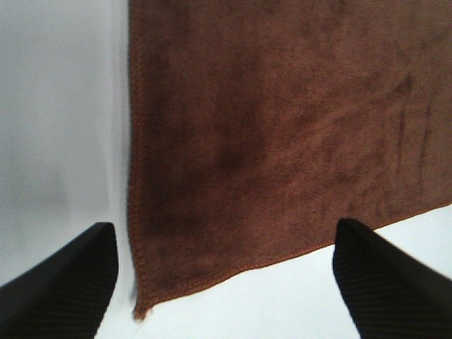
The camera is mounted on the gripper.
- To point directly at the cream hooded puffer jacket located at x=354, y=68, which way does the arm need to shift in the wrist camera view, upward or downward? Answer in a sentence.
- I can't find the cream hooded puffer jacket in this picture.
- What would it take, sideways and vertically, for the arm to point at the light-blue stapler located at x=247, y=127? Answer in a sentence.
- I can't answer that: there isn't a light-blue stapler in the photo.
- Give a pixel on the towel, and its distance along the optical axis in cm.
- x=282, y=127, 18.0 centimetres
